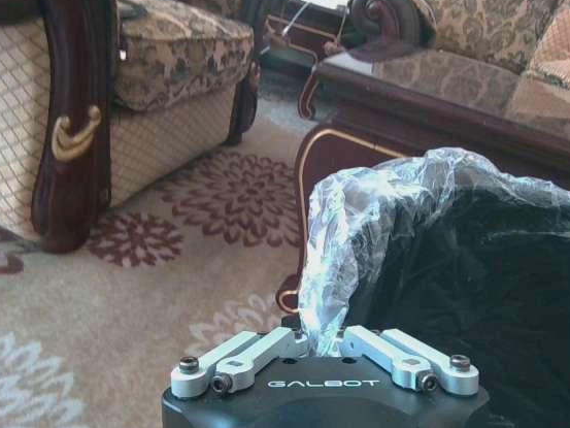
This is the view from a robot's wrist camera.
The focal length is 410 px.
[request] What's the as-the-crow-flies distance from point column 71, row 267 to point column 196, row 176? Answer in m.
[reply] Roughly 0.530 m
[request] Give the depth of point column 24, row 364 relative to the camera. Answer in m.
[reply] Roughly 0.635 m
[request] Checking: how far is point column 71, row 267 from my camera right now? Answer in m.
[reply] Roughly 0.838 m
[request] Estimate the distance between the camera and point column 48, row 367. Answer in m.
[reply] Roughly 0.639 m
[request] How far away from the viewer does point column 269, row 227 sit? Answer in m.
[reply] Roughly 1.135 m
[request] From this vantage point, how far off is point column 55, row 232? Answer in m.
[reply] Roughly 0.795 m
[request] the depth at point column 293, row 26? Answer in m.
[reply] Roughly 1.848 m
[request] In three-dimensional space, how far apart are point column 55, row 232 and point column 269, row 227? Answer in m.
[reply] Roughly 0.531 m
